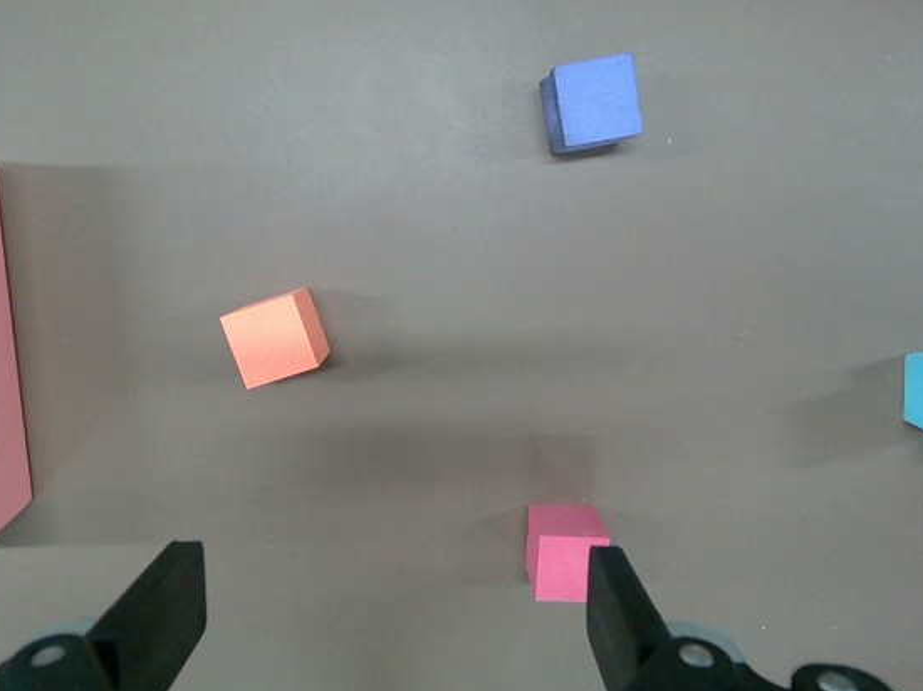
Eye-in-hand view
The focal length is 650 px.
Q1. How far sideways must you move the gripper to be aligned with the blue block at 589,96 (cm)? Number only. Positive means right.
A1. 12.0

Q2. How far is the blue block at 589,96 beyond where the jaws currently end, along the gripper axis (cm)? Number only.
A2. 33.1

